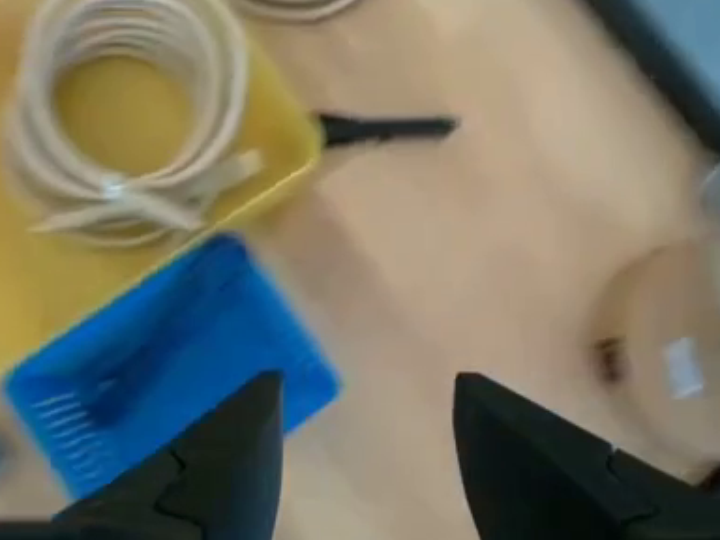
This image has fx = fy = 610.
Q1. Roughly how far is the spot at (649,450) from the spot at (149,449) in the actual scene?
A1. 12.9 in

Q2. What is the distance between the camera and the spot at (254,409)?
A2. 3.4 in

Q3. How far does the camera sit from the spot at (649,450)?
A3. 16.2 in

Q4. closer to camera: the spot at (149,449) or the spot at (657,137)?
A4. The spot at (149,449)

